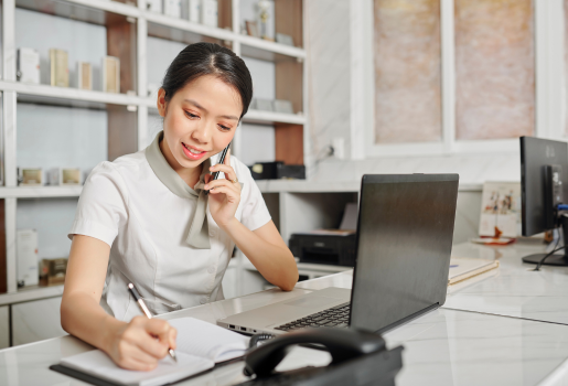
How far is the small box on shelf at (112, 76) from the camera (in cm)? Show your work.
Opposite edges: (111, 56), (111, 92)
Actual size ≈ 18.4 cm
Size in the image = 92 - 56 = 36 px
Focal length ≈ 520 px
Distance from the camera = focal length × actual size / size in the image = 520 × 18.4 / 36 = 265.8 cm
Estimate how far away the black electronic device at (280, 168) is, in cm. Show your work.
Opposite edges: (250, 170), (305, 170)
Actual size ≈ 32.6 cm
Size in the image = 305 - 250 = 55 px
Distance from the camera = focal length × actual size / size in the image = 520 × 32.6 / 55 = 308.2 cm
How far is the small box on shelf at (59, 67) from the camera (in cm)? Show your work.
Opposite edges: (59, 49), (60, 86)
Actual size ≈ 17.8 cm
Size in the image = √((60 - 59)² + (86 - 49)²) = 37 px
Distance from the camera = focal length × actual size / size in the image = 520 × 17.8 / 37 = 250.2 cm
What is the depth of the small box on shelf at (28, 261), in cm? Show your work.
Opposite edges: (26, 228), (27, 285)
Actual size ≈ 26.1 cm
Size in the image = √((27 - 26)² + (285 - 228)²) = 57 px
Distance from the camera = focal length × actual size / size in the image = 520 × 26.1 / 57 = 238.1 cm
